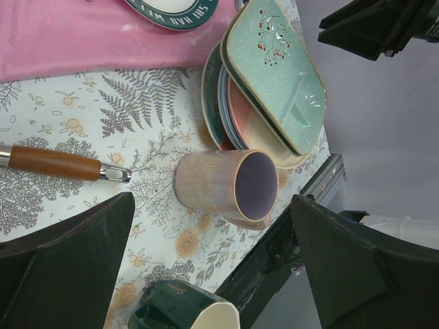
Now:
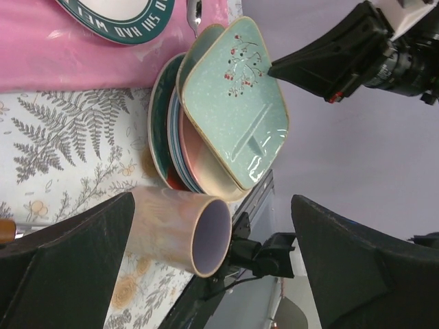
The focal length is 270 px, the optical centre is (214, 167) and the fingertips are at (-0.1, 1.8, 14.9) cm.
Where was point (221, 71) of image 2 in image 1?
[254, 41]
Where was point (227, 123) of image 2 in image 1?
[269, 89]
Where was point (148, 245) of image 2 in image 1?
[201, 193]
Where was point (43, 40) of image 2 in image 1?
[118, 32]
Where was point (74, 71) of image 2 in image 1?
[140, 54]
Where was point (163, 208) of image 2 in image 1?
[218, 164]
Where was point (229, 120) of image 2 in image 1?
[270, 86]
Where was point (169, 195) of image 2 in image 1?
[222, 153]
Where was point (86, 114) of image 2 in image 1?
[150, 88]
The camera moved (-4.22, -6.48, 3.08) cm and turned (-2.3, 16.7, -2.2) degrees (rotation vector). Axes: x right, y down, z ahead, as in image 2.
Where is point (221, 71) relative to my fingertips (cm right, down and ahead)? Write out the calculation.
Match in image 1: (254, 41)
Lens distortion: small
Without the rotation = (254, 41) rotated by (2.3, -16.7, 2.2) degrees = (180, 28)
Shift in y = 28 - 71 = -43 px
Pixels from centre = 28 - 167 = -139 px
Depth = (focal length * move down - pixels from centre * move ahead) / shift = (270 * (-6.48) - (-139) * 3.08) / (-43) = (-1749.6 - (-428.12)) / (-43) = -1321.48 / (-43) = 30.7 cm
Right of the camera = (x - centre x) * depth / focal length = (221 - 214) * 30.7 / 270 = 0.8 cm
Down from the camera = (y - centre y) * depth / focal length = (71 - 167) * 30.7 / 270 = -10.9 cm
From the fingertips = (right, down, depth) - fingertips = (0.8, -10.9, 30.7) - (-0.1, 1.8, 14.9) = (0.9, -12.7, 15.8) cm
Would the fingertips close on that exact spot? no
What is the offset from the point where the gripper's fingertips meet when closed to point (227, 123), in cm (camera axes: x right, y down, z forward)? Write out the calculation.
Match in image 1: (269, 89)
Lens distortion: small
Without the rotation = (269, 89) rotated by (2.3, -16.7, 2.2) degrees = (193, 79)
Shift in y = 79 - 123 = -44 px
Pixels from centre = 79 - 167 = -88 px
Depth = (focal length * move down - pixels from centre * move ahead) / shift = (270 * (-6.48) - (-88) * 3.08) / (-44) = (-1749.6 - (-271.04)) / (-44) = -1478.56 / (-44) = 33.6 cm
Right of the camera = (x - centre x) * depth / focal length = (227 - 214) * 33.6 / 270 = 1.6 cm
Down from the camera = (y - centre y) * depth / focal length = (123 - 167) * 33.6 / 270 = -5.5 cm
From the fingertips = (right, down, depth) - fingertips = (1.6, -5.5, 33.6) - (-0.1, 1.8, 14.9) = (1.7, -7.3, 18.7) cm
Would the fingertips close on that exact spot? no
